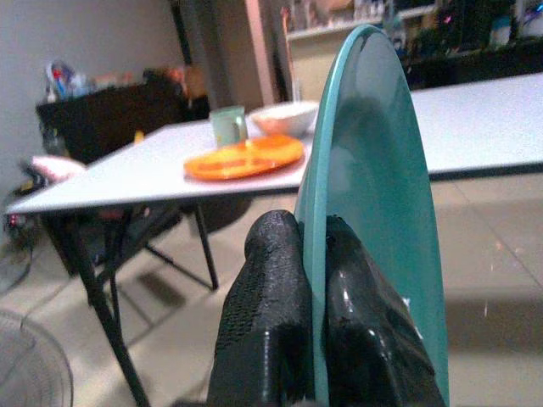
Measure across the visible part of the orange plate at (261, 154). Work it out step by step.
Real size ≈ 21.9 cm
Edge pixels: (187, 173), (302, 144)
Size in the image = √((302 - 187)² + (173 - 144)²) = 119 px
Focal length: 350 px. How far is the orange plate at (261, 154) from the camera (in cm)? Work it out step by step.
Distance = focal length · real size / size in the image = 350 · 21.9 / 119 = 64.4 cm
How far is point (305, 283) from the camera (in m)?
0.066
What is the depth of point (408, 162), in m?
0.193
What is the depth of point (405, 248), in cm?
20.3
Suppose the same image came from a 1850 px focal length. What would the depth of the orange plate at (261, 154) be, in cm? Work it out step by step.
Distance = focal length · real size / size in the image = 1850 · 21.9 / 119 = 340.5 cm
